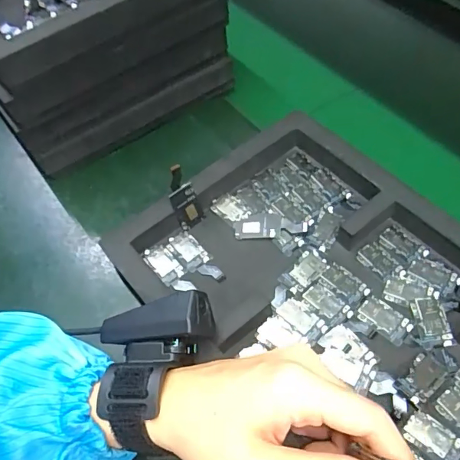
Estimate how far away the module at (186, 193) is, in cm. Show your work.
Endpoints: (171, 167), (197, 223)
True span ≈ 5.2 cm
Span in pixels = √((197 - 171)² + (223 - 167)²) = 62 px
Focal length ≈ 450 px
Depth = focal length × true span / span in pixels = 450 × 5.2 / 62 = 37.7 cm
